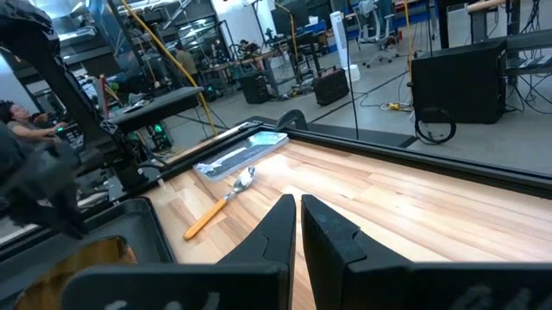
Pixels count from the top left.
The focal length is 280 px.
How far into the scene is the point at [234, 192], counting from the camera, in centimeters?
51.8
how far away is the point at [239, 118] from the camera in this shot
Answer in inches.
175.4
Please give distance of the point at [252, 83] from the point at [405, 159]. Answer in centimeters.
478.5
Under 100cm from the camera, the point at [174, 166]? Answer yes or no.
Yes.
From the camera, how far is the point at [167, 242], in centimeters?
44.1
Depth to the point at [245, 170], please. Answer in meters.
0.563
